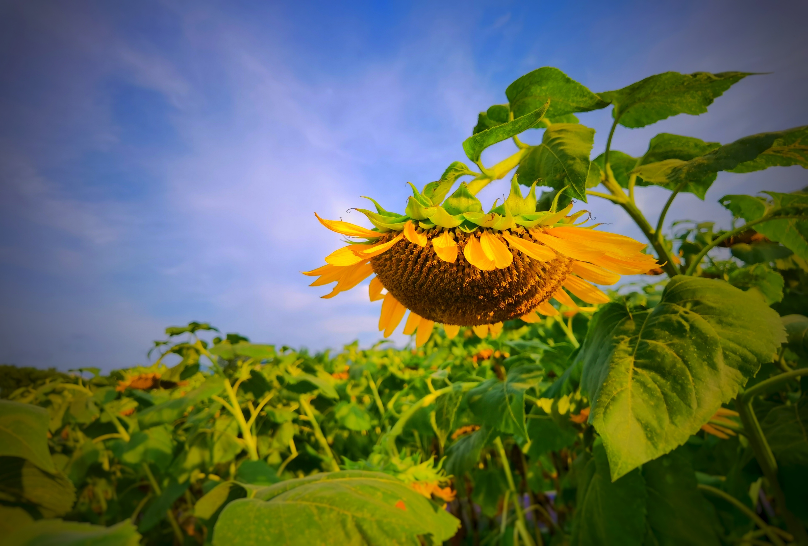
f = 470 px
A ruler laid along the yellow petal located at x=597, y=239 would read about 7.6 cm.
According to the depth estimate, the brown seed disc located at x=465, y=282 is 34.8 cm from the camera.
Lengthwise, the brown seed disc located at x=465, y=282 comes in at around 14.3 cm.
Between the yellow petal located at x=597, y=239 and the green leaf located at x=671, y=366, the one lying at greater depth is the yellow petal.
